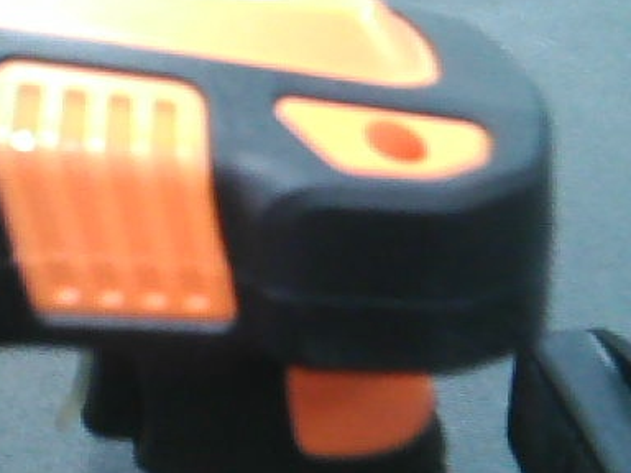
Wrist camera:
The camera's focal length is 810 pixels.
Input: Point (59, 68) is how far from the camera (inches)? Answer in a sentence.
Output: Seen from the camera, point (59, 68) lies at a depth of 2.5 in.
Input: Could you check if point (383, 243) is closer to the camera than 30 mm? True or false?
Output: False.
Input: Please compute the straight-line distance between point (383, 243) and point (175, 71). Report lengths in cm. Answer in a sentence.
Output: The actual distance between point (383, 243) and point (175, 71) is close to 2.3 cm.
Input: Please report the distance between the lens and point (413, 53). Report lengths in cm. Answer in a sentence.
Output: In camera coordinates, point (413, 53) has a depth of 8.0 cm.
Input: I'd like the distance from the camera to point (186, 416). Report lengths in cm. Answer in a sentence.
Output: Point (186, 416) lies at roughly 12.3 cm from the camera.
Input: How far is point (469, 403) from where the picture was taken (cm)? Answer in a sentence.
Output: The estimated depth of point (469, 403) from the camera is 27.6 cm.
